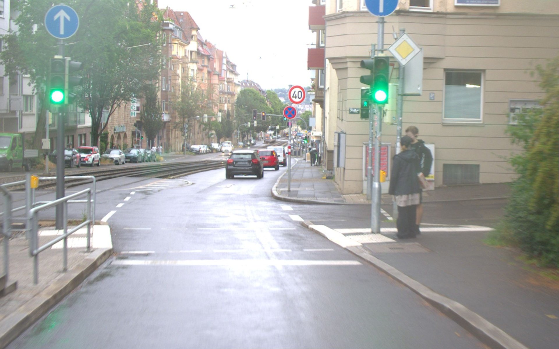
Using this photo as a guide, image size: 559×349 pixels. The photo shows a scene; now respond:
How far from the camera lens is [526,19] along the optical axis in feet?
94.2

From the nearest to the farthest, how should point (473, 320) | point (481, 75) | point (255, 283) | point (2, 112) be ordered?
1. point (473, 320)
2. point (255, 283)
3. point (481, 75)
4. point (2, 112)

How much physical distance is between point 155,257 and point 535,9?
60.0ft

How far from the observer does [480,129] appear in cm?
2900

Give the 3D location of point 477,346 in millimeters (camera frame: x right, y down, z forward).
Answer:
(1576, 1380, 7869)

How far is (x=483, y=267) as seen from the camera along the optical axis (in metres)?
12.3

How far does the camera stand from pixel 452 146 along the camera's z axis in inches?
1145

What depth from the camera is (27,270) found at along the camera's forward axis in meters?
12.2

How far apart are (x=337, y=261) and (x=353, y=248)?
1.77 meters

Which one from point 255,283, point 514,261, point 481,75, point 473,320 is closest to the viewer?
point 473,320

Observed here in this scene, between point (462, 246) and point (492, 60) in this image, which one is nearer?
point (462, 246)

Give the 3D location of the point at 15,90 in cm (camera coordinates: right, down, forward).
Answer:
(-1855, -569, 7071)

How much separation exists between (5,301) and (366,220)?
40.0ft

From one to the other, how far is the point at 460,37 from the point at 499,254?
15887mm

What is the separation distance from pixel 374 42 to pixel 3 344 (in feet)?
73.2

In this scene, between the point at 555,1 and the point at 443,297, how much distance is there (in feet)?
67.9

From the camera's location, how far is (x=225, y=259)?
538 inches

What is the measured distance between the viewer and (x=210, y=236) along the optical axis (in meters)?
16.9

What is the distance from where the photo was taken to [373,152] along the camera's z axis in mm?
28798

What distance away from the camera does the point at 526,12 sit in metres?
28.6

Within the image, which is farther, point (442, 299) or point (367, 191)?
point (367, 191)

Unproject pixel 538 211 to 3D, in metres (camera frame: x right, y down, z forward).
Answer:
(3.44, 0.53, 13.18)

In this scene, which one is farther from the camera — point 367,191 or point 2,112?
point 2,112
